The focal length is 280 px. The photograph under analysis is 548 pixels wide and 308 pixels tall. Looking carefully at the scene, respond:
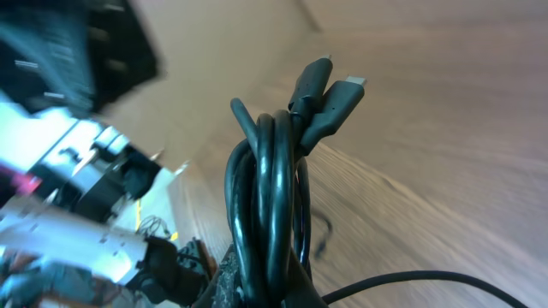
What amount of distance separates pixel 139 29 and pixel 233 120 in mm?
813

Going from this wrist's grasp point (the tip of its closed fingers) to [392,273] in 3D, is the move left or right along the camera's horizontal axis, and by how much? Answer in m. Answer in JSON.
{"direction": "right", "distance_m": 0.159}

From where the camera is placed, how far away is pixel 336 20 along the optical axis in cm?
91.0

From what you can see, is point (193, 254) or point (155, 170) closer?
point (193, 254)

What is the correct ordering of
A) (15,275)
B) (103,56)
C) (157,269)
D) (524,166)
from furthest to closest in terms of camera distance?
(15,275) > (157,269) > (524,166) > (103,56)

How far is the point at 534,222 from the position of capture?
30.6 centimetres

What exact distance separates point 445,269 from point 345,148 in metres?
0.283

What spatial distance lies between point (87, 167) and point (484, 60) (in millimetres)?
3510

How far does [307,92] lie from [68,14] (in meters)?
0.140

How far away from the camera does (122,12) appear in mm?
187

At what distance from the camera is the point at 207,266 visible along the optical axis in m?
0.570

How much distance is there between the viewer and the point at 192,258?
22.56 inches

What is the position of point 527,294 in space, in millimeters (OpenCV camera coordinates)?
(254, 142, 275)

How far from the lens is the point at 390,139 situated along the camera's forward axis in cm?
50.5

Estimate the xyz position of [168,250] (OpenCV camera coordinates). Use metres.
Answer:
(-0.178, 0.169, 0.478)

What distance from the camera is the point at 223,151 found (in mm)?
892

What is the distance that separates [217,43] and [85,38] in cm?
86.1

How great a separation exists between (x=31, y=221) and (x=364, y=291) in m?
0.455

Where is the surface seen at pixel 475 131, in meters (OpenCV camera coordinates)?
(0.306, -0.032, 0.413)

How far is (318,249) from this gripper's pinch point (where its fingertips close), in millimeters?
390

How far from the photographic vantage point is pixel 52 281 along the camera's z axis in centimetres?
133.4

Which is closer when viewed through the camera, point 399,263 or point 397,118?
point 399,263

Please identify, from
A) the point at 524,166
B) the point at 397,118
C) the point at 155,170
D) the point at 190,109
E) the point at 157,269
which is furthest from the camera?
the point at 155,170

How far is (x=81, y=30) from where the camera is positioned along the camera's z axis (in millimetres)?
139

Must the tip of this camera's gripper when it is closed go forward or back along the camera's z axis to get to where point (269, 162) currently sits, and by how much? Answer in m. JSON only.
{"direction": "back", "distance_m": 0.023}

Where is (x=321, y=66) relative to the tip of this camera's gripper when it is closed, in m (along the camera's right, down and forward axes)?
(0.019, -0.068, 0.011)

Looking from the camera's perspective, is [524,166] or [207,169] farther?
[207,169]
